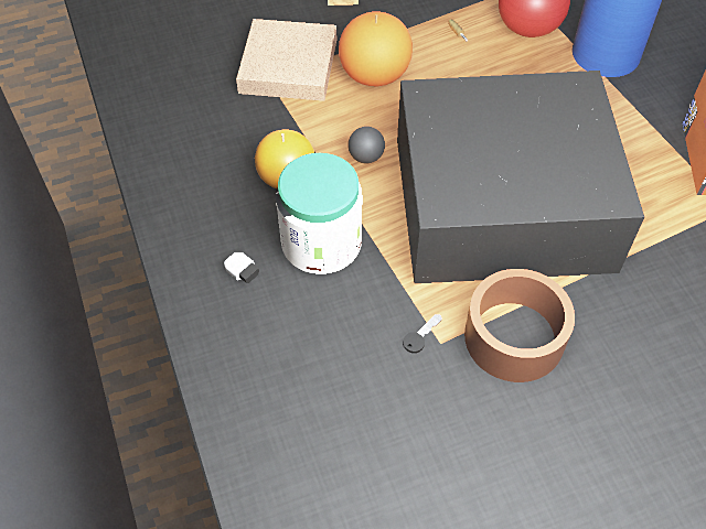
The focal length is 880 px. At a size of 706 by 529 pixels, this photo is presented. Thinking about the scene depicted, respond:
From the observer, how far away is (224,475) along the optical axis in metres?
0.765

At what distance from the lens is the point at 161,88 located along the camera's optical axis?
1.026m

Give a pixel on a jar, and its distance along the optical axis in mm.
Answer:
(319, 213), 800 mm

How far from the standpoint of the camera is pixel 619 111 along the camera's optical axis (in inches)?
39.45

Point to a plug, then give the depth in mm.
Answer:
[242, 267], 870 mm

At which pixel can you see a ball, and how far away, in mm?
(366, 144), 930 mm

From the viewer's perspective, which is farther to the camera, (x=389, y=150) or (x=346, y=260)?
(x=389, y=150)

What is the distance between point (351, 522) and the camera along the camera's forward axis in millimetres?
743

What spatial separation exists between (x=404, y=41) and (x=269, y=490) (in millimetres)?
509

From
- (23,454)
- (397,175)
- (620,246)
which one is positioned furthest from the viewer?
(397,175)

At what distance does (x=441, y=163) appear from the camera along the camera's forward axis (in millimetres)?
839

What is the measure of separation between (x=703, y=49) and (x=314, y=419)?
65.3 centimetres

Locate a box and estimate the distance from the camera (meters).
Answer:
[287,60], 1.016 meters

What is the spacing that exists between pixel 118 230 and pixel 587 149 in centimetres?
112.8

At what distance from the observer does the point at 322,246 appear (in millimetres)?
835

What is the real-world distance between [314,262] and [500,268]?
18.0 centimetres

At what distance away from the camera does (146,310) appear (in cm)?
163.9

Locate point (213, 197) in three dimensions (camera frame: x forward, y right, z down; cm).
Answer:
(93.6, -14.8, -7.1)

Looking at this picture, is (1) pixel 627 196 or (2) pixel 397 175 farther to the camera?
(2) pixel 397 175

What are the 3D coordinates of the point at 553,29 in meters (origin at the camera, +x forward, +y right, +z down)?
(1.041, 0.234, -0.275)

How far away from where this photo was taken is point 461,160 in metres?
0.841
